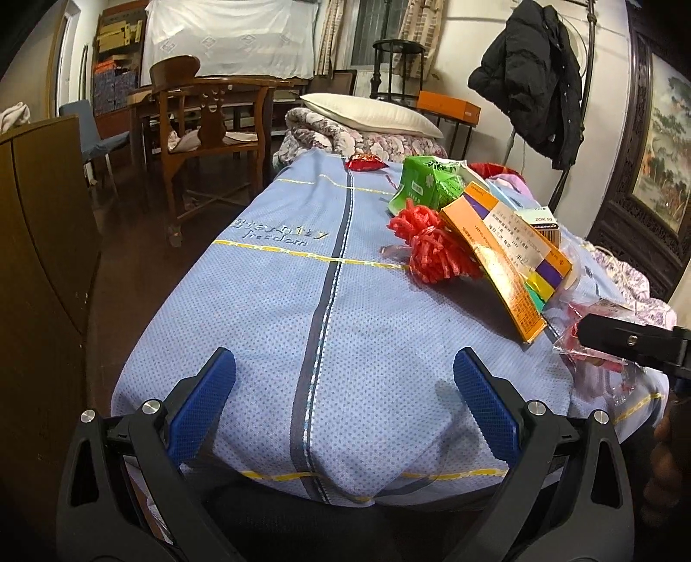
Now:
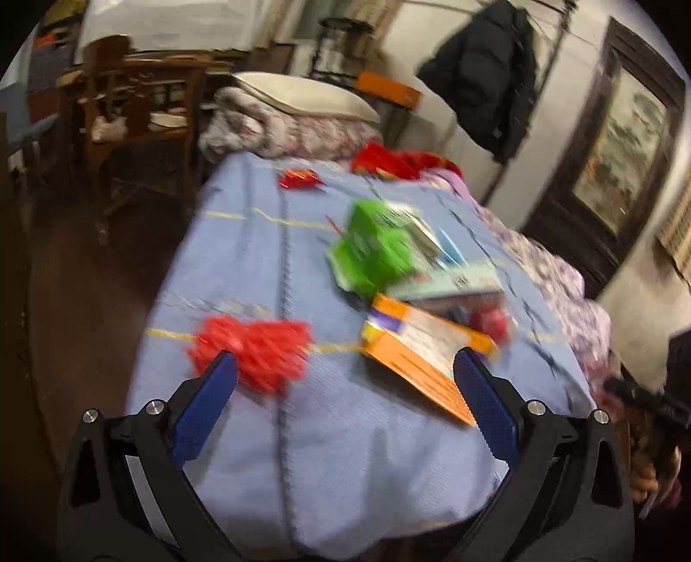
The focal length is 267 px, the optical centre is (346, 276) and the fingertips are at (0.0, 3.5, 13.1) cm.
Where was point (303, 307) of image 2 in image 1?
[362, 236]
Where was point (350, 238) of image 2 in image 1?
[407, 187]
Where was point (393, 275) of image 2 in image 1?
[448, 201]
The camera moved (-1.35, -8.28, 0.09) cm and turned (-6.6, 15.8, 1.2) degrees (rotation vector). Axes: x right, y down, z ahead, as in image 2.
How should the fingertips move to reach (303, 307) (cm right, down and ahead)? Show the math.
In image 1: (362, 236)
Lens distortion: small
Corrected for the turn = (362, 236) rotated by (6.6, -15.8, -1.2) degrees = (286, 203)
Shift in y = 203 - 307 = -104 px
Pixels from centre = 203 - 276 = -73 px
Depth = (focal length * move down - pixels from centre * move ahead) / shift = (267 * (-8.28) - (-73) * 0.09) / (-104) = (-2210.76 - (-6.57)) / (-104) = -2204.19 / (-104) = 21.2 cm
Right of the camera = (x - centre x) * depth / focal length = (303 - 346) * 21.2 / 267 = -3.4 cm
Down from the camera = (y - centre y) * depth / focal length = (307 - 276) * 21.2 / 267 = 2.5 cm
Offset = (right, down, depth) - fingertips = (-3.4, 2.5, 21.2) - (0.0, 3.5, 13.1) = (-3.4, -1.0, 8.1) cm
Is that point where the fingertips would close? no
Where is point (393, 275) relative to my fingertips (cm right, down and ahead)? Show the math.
In image 1: (448, 201)
Lens distortion: small
Corrected for the turn = (448, 201) rotated by (6.6, -15.8, -1.2) degrees = (370, 171)
Shift in y = 171 - 275 = -104 px
Pixels from centre = 171 - 276 = -105 px
Depth = (focal length * move down - pixels from centre * move ahead) / shift = (267 * (-8.28) - (-105) * 0.09) / (-104) = (-2210.76 - (-9.45)) / (-104) = -2201.31 / (-104) = 21.2 cm
Right of the camera = (x - centre x) * depth / focal length = (393 - 346) * 21.2 / 267 = 3.7 cm
Down from the camera = (y - centre y) * depth / focal length = (275 - 276) * 21.2 / 267 = -0.1 cm
Offset = (right, down, depth) - fingertips = (3.7, -0.1, 21.2) - (0.0, 3.5, 13.1) = (3.7, -3.6, 8.1) cm
Is that point where the fingertips would close? no
